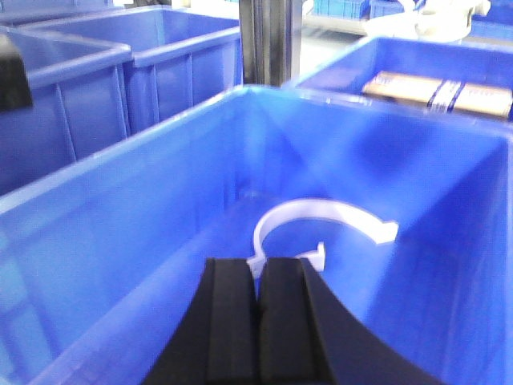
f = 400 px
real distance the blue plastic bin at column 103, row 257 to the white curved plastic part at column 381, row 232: 31.8 centimeters
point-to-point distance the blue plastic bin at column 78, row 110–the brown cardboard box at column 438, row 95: 61.0 centimeters
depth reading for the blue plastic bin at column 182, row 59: 70.2 centimeters
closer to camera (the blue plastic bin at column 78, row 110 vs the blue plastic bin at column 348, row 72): The blue plastic bin at column 78, row 110
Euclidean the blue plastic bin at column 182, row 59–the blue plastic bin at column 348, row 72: 30.1 centimeters
